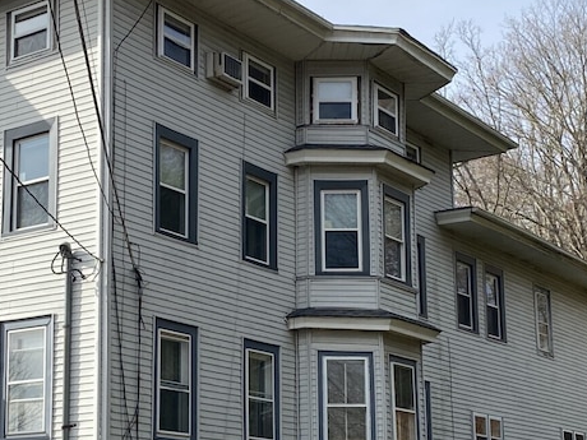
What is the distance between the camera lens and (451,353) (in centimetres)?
2349

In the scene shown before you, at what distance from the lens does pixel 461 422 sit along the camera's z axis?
2339 centimetres

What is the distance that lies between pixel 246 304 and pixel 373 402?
8.69 feet

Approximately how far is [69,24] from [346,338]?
6647 millimetres

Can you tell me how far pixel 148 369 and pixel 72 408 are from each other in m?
1.27

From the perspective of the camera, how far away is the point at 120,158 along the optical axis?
53.9ft

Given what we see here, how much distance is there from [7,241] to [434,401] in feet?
31.5

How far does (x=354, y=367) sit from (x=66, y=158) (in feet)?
19.4

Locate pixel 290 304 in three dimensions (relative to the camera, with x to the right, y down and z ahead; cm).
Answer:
(-5, 138, 1928)

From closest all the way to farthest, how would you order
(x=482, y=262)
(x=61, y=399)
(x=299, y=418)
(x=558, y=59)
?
(x=61, y=399)
(x=299, y=418)
(x=482, y=262)
(x=558, y=59)

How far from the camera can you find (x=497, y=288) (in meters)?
26.1

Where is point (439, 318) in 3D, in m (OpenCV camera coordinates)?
(2.86, 1.94, 23.31)

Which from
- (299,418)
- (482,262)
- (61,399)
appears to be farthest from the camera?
(482,262)

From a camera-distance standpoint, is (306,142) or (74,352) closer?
(74,352)

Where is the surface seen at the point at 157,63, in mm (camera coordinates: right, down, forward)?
(-2013, -2318, 17427)

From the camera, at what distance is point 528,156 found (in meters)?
46.0

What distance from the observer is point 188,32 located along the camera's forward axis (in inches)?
720

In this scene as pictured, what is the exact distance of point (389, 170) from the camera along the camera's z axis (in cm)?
1993

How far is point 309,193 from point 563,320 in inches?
461

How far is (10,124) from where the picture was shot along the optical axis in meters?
17.2

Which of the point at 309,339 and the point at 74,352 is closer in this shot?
the point at 74,352

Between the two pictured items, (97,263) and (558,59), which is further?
(558,59)

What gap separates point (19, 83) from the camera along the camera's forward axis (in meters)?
17.2
